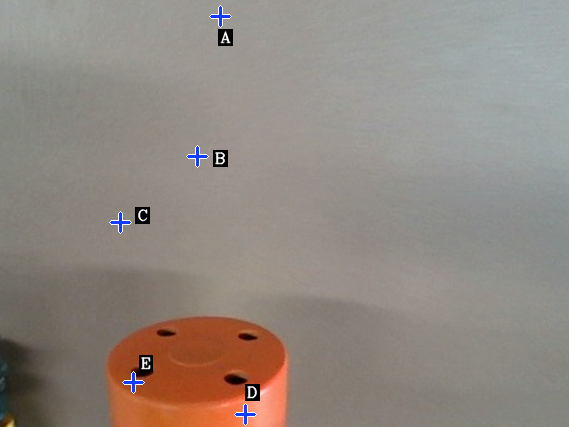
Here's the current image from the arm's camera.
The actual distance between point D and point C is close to 4in.
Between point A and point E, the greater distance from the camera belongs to point A.
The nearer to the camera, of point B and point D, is point D.
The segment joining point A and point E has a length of 5in.
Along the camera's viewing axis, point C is 8in out.
